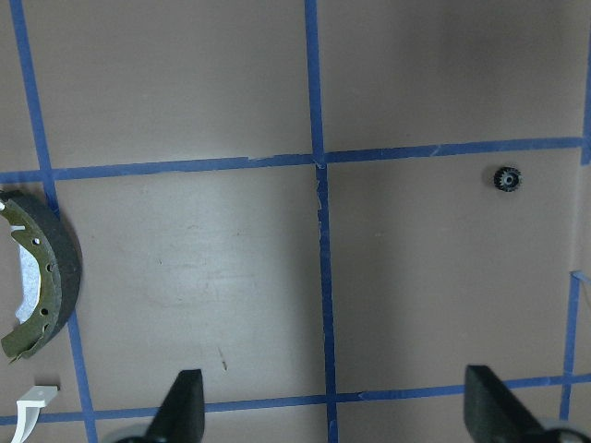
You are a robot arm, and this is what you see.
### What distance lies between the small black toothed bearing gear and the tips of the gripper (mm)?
302 millimeters

